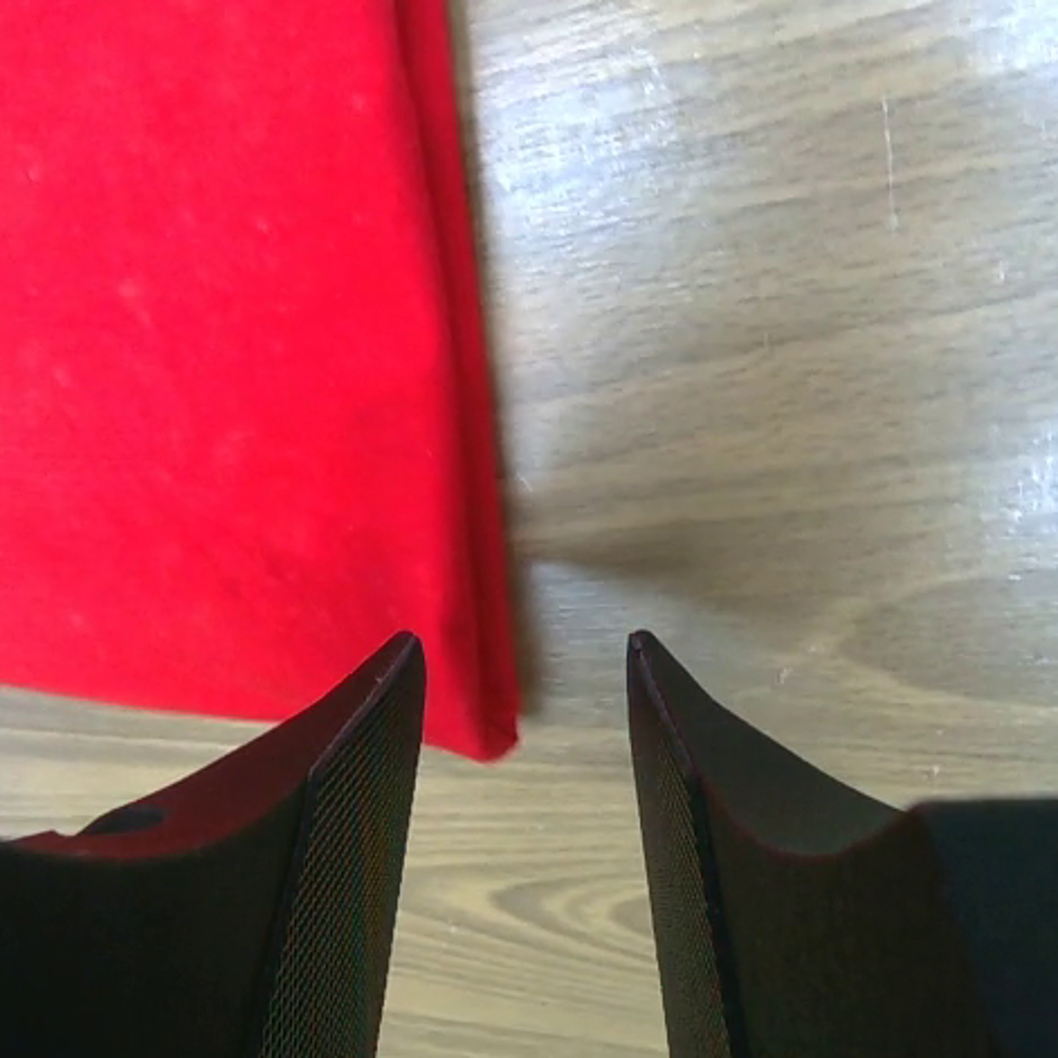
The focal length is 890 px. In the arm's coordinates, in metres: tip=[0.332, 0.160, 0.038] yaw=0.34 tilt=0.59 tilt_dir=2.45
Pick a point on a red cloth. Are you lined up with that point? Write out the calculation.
Red cloth: at (162, 445)
Spot straight below the gripper: (566, 592)
Offset right in the image ≈ -0.076 m
Offset up in the image ≈ 0.027 m
Image right, in the arm's axes = (cos(yaw), sin(yaw)) = (cos(0.34), sin(0.34)) = (0.943, 0.333)
Image up, in the arm's axes = (-sin(yaw), cos(yaw)) = (-0.333, 0.943)
Move = offset right × image right + offset up × image up = -0.076 × (0.943, 0.333) + 0.027 × (-0.333, 0.943) = (-0.081, 0.000) m
New position = tip + move = (0.332, 0.160) + (-0.081, 0.000) = (0.251, 0.160) m
Length of the move = √((-0.081)² + 0.000²) = 0.081 m
Lined up (within 0.02 m)? 0.081 ≥ 0.02, so no
